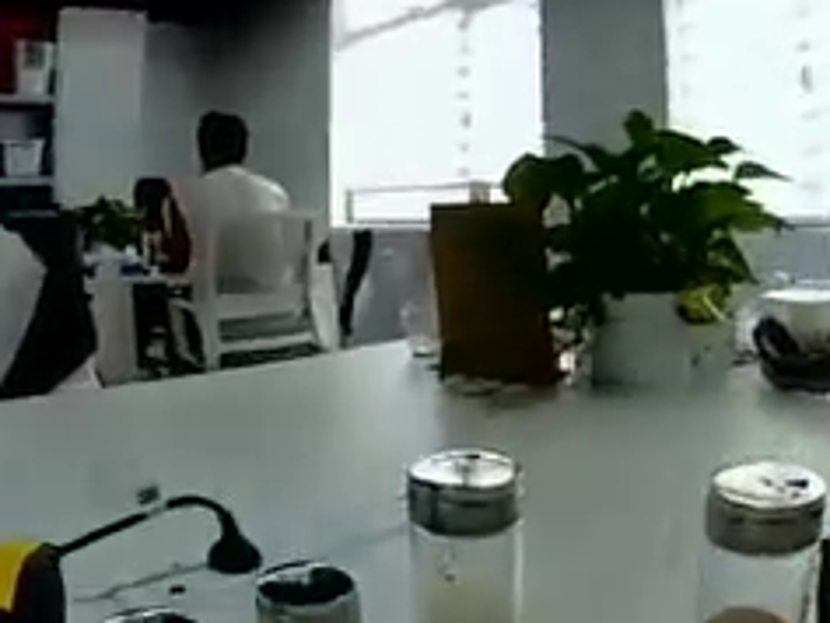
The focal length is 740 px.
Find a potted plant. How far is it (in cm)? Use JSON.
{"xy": [646, 215], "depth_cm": 92.0}
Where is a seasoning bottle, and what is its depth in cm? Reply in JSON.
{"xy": [467, 558], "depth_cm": 31.0}
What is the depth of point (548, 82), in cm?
315.9
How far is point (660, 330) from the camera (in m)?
0.91
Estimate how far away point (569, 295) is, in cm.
95.9
